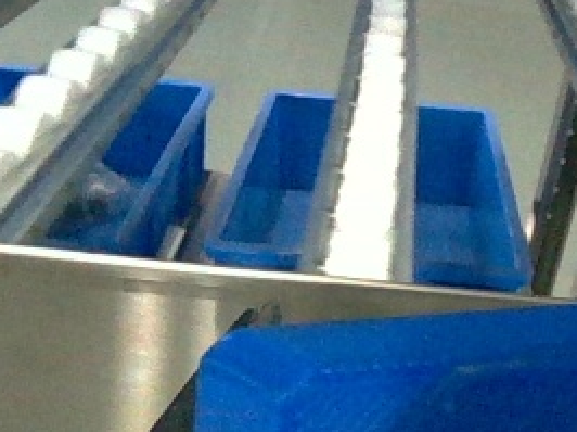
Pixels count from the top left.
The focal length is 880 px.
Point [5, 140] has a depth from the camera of 0.372m.
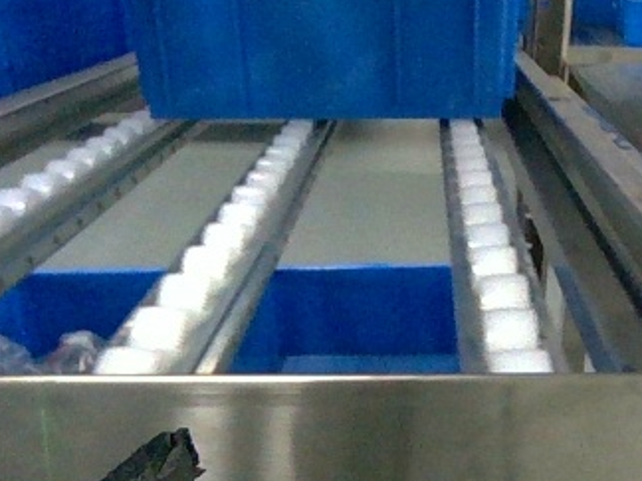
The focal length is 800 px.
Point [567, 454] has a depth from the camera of 0.228m.
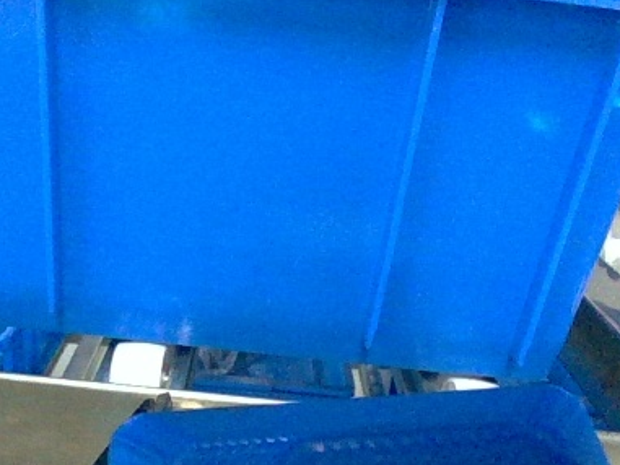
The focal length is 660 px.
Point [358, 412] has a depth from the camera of 0.072m.
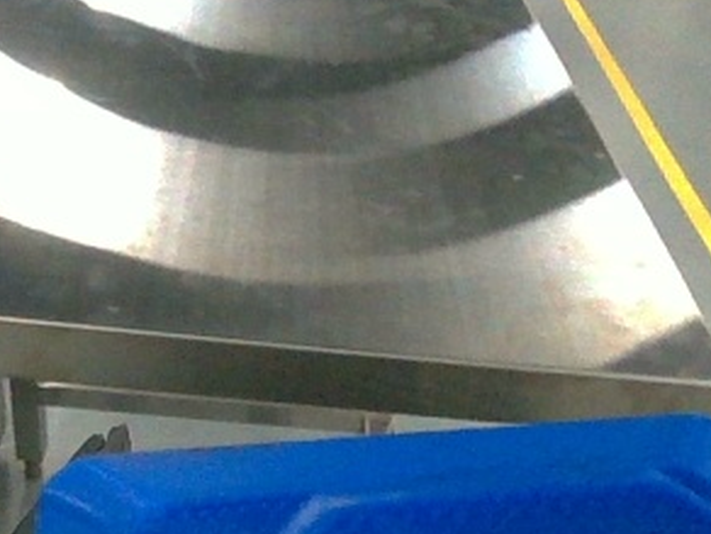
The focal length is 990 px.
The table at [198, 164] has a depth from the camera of 0.597m.
